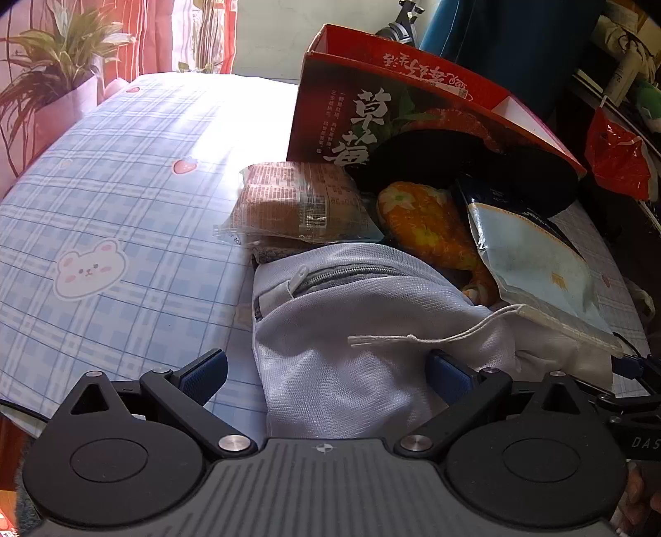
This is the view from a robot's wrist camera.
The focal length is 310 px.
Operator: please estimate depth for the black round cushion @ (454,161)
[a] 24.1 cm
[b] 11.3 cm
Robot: a
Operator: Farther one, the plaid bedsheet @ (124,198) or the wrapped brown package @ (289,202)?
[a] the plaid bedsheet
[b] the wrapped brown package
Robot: a
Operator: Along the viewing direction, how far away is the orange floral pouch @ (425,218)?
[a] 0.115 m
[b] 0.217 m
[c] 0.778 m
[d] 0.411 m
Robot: b
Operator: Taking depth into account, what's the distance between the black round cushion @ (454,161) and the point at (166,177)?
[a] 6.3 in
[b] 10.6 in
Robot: b
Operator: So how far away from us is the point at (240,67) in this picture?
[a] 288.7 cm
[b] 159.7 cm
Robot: b
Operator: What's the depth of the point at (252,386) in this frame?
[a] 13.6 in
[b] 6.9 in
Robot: b
